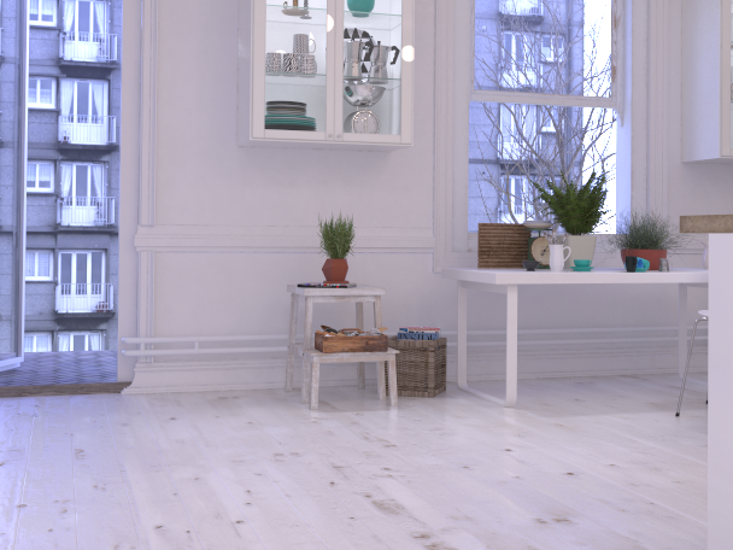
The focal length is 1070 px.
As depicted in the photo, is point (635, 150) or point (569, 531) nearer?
point (569, 531)

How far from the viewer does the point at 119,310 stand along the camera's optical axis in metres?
5.43

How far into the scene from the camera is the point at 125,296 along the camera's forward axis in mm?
5431

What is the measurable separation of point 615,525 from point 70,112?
6.62 meters

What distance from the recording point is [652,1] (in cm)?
612

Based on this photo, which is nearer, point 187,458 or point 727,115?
point 187,458

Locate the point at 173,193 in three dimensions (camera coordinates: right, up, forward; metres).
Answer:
(-0.97, 0.41, 5.42)

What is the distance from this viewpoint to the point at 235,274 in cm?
552

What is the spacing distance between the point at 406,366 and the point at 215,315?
1022 mm

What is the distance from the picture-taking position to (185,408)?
16.1 feet

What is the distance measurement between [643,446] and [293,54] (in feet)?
8.17

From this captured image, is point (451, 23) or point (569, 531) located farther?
point (451, 23)

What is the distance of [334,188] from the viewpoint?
5647 millimetres

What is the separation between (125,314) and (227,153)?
0.95m

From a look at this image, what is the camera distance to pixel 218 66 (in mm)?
5460

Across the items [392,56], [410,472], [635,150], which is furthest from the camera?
[635,150]

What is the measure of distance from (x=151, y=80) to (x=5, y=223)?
4.36ft

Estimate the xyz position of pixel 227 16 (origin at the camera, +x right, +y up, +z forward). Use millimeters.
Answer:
(-712, 1324, 5461)

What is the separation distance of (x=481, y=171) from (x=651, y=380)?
3.93m

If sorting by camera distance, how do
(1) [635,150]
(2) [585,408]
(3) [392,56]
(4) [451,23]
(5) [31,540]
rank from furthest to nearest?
(1) [635,150] > (4) [451,23] > (3) [392,56] > (2) [585,408] > (5) [31,540]

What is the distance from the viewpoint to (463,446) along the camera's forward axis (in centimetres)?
401

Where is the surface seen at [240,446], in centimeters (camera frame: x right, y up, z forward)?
(-46, -63, 403)

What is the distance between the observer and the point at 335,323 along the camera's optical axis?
568cm
